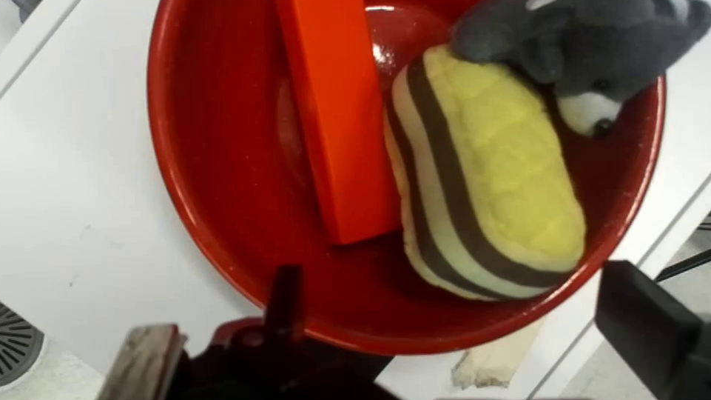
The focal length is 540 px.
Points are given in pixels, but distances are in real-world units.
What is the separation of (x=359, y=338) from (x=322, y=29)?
0.354 ft

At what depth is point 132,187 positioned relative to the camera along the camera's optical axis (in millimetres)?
216

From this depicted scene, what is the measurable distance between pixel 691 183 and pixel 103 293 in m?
0.25

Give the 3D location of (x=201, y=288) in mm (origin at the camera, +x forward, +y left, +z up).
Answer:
(220, 63, -36)

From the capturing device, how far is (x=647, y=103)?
17.4 centimetres

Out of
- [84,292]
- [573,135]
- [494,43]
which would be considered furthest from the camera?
[84,292]

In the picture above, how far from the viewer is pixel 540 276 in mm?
166

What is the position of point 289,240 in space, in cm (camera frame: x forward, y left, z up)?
(19.8, 2.4, -1.5)

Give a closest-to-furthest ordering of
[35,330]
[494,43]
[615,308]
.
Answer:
1. [615,308]
2. [494,43]
3. [35,330]

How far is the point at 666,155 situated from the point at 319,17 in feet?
0.52

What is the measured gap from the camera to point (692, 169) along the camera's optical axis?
234 mm

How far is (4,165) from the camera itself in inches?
8.28

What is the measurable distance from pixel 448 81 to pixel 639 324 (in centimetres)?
8.7

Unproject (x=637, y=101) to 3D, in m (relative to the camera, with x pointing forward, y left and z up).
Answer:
(0.177, -0.091, 0.031)

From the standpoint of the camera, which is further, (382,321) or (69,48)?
(69,48)

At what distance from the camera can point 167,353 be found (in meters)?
0.10

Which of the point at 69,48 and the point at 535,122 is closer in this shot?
the point at 535,122

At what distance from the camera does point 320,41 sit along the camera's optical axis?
0.20 meters

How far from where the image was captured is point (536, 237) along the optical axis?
0.16 metres

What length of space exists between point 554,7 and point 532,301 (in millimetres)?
91

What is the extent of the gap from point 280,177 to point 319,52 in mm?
49

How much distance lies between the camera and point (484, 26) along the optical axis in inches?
6.79

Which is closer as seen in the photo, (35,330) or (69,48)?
(69,48)
